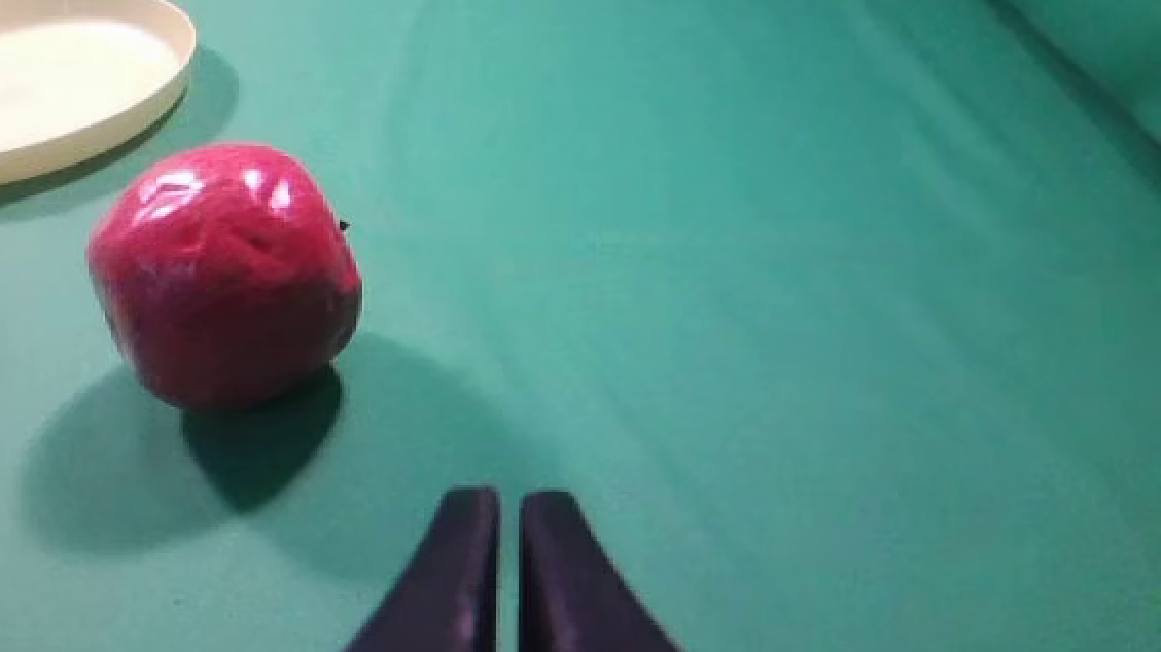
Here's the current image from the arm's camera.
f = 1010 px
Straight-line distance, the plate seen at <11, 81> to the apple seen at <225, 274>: 30.2cm.
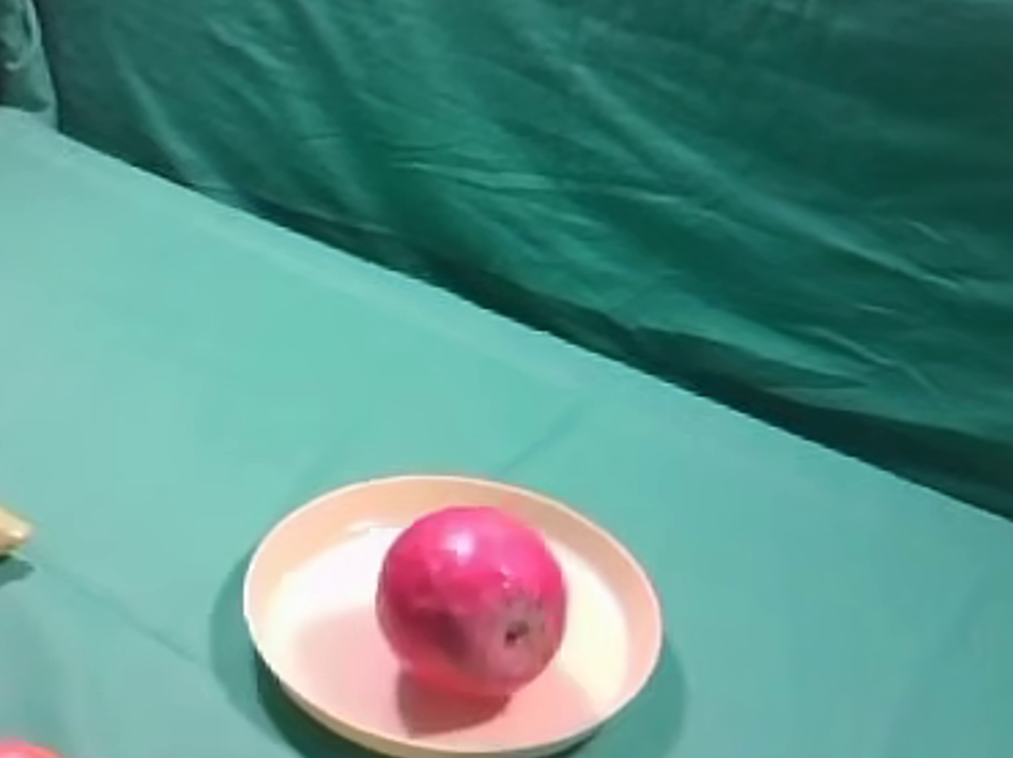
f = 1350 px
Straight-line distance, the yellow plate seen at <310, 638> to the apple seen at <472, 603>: 10.0cm.
